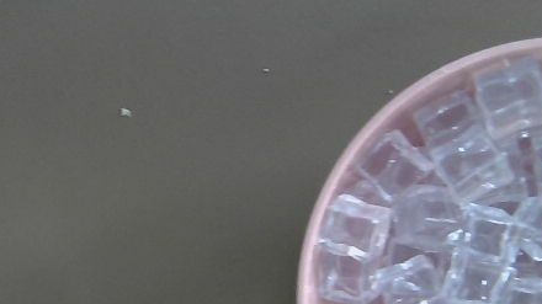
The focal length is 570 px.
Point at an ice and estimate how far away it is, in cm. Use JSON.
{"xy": [515, 94], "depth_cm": 22.8}
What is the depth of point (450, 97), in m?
0.249
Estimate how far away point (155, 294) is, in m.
0.326
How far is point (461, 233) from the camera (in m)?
0.249
